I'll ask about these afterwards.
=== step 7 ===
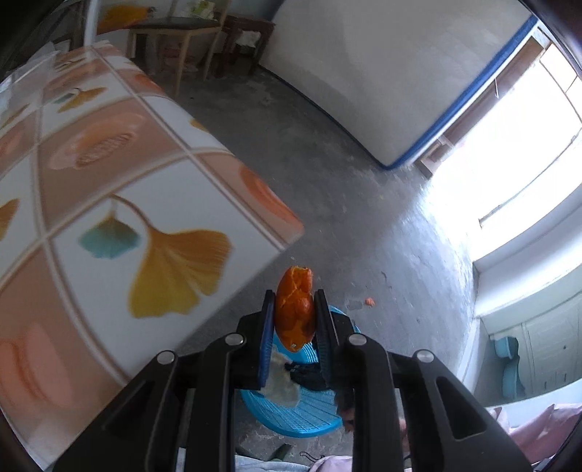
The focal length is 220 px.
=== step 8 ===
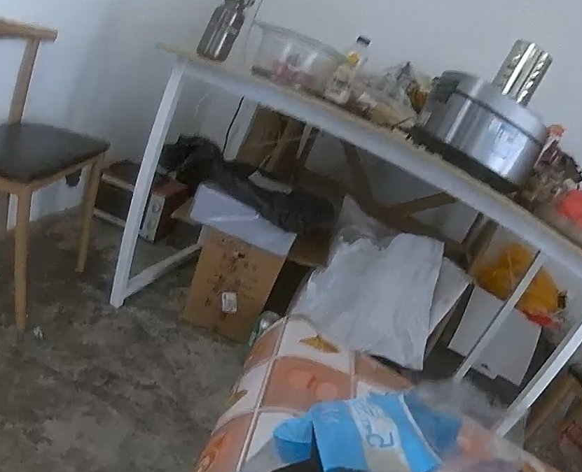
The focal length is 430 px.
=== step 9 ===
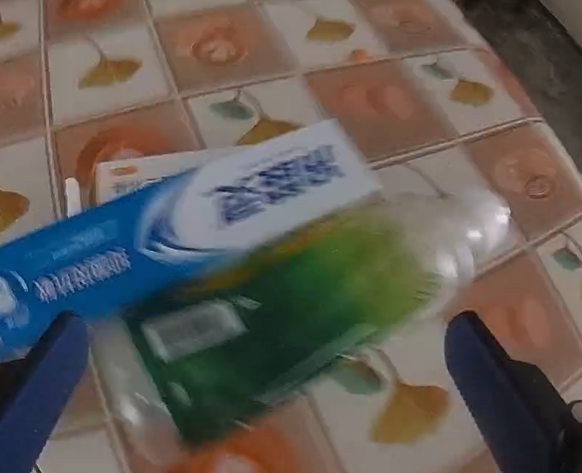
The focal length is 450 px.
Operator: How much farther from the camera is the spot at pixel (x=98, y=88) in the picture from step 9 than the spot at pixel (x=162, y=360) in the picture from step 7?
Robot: 24.2 cm
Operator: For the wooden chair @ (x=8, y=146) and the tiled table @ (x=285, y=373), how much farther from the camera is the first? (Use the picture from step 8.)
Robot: 43.4 cm
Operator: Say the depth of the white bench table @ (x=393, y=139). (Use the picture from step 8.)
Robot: 81.2 cm
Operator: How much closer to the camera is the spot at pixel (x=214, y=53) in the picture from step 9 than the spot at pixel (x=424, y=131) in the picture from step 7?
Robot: 60.4 cm
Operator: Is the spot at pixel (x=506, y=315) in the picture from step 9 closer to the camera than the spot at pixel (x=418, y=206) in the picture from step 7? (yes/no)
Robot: Yes
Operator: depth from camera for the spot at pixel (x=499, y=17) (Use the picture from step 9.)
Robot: 136.7 cm
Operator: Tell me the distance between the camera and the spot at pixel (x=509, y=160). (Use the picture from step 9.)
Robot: 33.7 cm
